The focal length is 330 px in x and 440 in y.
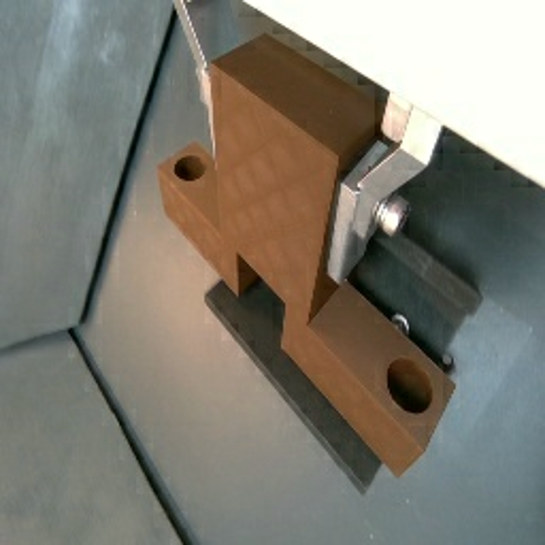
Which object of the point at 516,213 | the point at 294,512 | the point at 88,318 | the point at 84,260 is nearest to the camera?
the point at 516,213

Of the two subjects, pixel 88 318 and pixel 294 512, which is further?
pixel 88 318

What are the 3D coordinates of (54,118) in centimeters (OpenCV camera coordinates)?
(-17.8, -9.7, 27.6)

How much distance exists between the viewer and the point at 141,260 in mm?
293

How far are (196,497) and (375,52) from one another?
0.262m

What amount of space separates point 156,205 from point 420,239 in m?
0.208

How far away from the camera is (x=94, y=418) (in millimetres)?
303

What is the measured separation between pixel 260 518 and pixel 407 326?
14.3 centimetres

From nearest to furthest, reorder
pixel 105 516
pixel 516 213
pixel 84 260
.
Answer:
pixel 516 213
pixel 105 516
pixel 84 260

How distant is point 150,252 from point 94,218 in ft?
0.211

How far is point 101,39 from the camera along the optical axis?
264mm

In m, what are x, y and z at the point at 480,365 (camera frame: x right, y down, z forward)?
(0.105, 0.034, 0.162)

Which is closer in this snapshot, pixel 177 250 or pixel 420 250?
pixel 420 250

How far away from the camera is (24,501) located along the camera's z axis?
27.3 centimetres

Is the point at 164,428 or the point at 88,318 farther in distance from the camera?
the point at 88,318

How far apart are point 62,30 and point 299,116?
252 mm

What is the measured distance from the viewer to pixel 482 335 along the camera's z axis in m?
0.161

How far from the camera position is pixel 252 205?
142mm

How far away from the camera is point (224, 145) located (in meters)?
0.137

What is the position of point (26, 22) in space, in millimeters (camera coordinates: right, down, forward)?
(-186, -146, 256)

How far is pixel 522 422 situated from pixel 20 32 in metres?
0.381

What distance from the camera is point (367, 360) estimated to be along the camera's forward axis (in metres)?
0.143

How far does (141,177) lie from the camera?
293mm
